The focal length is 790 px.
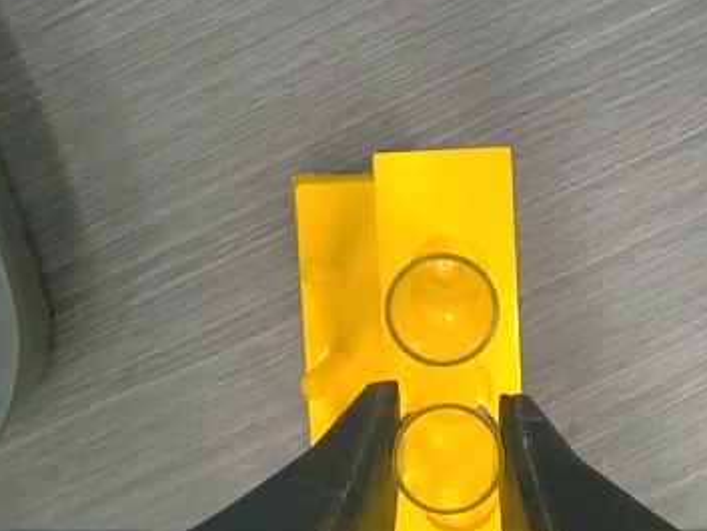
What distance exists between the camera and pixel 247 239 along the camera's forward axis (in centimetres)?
31.6

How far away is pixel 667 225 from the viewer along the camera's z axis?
299mm

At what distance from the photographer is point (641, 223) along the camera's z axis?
30.0 cm

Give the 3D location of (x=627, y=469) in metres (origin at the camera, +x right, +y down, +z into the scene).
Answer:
(0.111, 0.083, 0.302)

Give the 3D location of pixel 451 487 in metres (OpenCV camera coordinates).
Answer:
(0.027, 0.061, 0.210)

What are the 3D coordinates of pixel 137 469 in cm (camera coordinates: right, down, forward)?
(-8.6, 8.2, 32.2)

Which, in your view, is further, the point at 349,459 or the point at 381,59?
the point at 381,59

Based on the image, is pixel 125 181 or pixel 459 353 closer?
pixel 459 353

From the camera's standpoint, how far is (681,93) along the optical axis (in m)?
0.299

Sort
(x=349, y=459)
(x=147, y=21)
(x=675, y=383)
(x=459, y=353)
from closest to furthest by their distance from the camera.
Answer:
(x=349, y=459) → (x=459, y=353) → (x=675, y=383) → (x=147, y=21)

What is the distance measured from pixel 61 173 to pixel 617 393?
23.5 centimetres

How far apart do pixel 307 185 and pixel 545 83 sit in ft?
0.330

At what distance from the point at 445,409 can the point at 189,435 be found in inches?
5.78

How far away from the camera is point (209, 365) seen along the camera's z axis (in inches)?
12.54

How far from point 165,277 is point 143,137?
55mm

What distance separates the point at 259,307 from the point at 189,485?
0.253 feet

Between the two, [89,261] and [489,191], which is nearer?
[489,191]

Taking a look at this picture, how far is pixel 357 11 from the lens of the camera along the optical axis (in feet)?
1.022

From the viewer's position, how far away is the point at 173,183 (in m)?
0.319

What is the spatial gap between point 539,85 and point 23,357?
0.683 feet

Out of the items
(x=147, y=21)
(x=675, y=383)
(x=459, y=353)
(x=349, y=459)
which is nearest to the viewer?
(x=349, y=459)

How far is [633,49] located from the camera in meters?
0.300

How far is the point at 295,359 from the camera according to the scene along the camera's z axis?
1.033 feet
